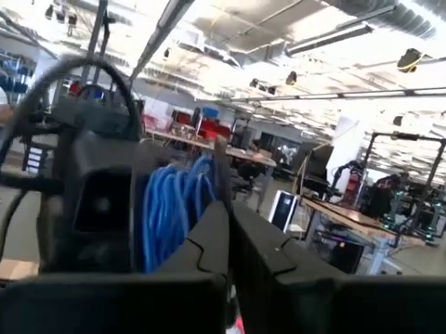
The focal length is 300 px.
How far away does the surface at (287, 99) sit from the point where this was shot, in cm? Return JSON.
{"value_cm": 555.0}

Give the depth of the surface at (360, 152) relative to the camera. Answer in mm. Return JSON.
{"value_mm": 4139}

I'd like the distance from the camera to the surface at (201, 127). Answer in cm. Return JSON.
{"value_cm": 535.6}

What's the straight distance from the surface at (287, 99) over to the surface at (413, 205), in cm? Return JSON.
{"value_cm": 275.2}

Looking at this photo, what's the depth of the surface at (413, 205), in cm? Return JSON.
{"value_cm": 363.0}

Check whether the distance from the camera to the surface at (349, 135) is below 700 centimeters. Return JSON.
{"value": true}

